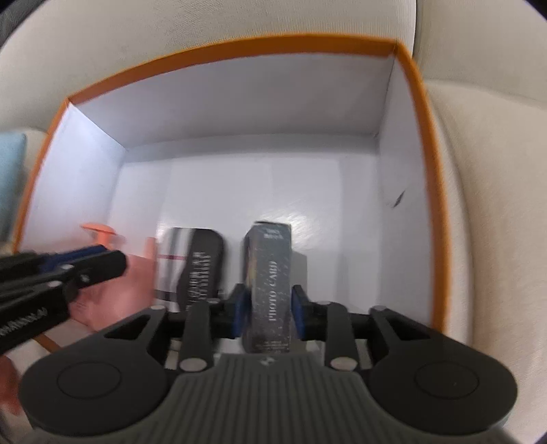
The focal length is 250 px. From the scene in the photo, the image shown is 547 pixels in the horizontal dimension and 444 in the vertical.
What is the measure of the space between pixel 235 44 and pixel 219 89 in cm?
5.2

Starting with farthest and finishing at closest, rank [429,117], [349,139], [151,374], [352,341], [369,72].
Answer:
[349,139] > [369,72] > [429,117] > [352,341] > [151,374]

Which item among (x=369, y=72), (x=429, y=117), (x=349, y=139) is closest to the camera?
(x=429, y=117)

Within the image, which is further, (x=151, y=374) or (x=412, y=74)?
(x=412, y=74)

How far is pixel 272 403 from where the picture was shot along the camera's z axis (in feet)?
0.141

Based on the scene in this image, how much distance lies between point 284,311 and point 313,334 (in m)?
0.032

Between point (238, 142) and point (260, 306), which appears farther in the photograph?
point (238, 142)

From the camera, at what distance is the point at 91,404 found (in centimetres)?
3.6

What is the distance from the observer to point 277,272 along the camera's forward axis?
12.6cm

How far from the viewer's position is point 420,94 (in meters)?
0.111

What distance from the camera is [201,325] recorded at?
77mm

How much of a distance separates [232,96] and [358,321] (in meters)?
0.202

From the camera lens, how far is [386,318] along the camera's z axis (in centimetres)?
8.2

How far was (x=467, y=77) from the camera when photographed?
200 mm

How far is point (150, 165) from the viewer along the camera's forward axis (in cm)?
26.2

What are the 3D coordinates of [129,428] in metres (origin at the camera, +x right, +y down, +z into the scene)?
(-0.029, 0.038, 0.032)

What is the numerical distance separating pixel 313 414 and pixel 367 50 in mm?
202

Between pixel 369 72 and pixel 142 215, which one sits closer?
pixel 369 72

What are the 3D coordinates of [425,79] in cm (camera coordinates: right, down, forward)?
(20.0, -21.1, 25.0)

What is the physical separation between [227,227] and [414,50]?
332 millimetres

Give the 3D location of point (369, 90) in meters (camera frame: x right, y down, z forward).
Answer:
(0.076, -0.121, 0.176)

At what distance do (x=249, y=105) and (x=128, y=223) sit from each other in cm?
18.0

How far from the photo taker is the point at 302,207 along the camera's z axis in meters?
0.219
